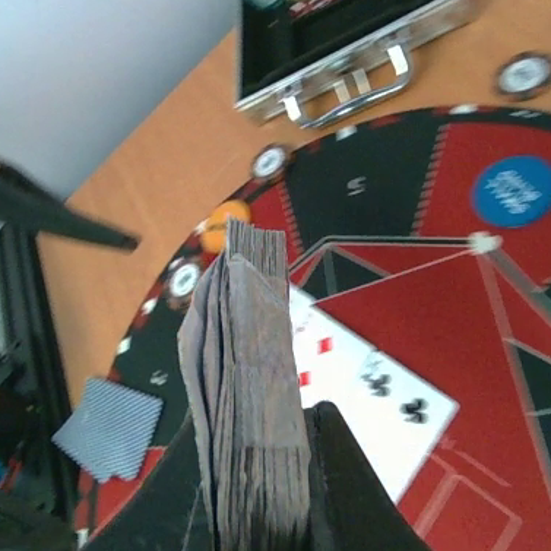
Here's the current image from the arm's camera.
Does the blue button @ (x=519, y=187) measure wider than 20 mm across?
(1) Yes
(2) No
1
